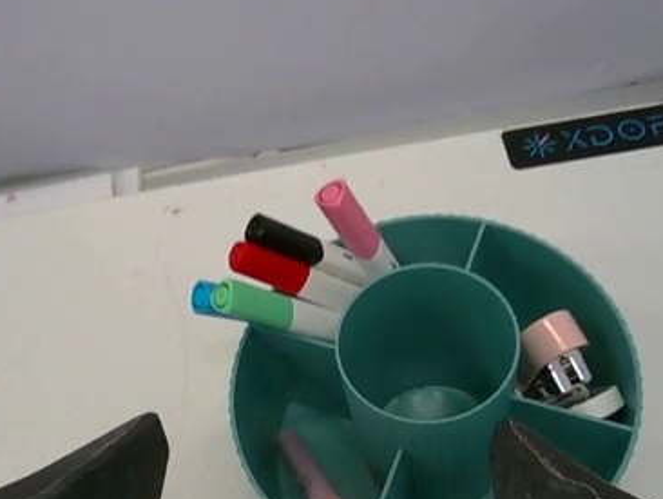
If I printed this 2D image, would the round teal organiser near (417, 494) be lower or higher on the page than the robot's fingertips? The round teal organiser near (417, 494) is lower in the 2D image.
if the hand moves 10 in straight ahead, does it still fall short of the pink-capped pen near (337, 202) no
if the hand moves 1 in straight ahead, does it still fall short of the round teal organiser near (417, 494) yes
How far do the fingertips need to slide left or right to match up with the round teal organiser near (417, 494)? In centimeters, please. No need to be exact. Something like 3 cm right.
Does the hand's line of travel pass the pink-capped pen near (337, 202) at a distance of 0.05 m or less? yes
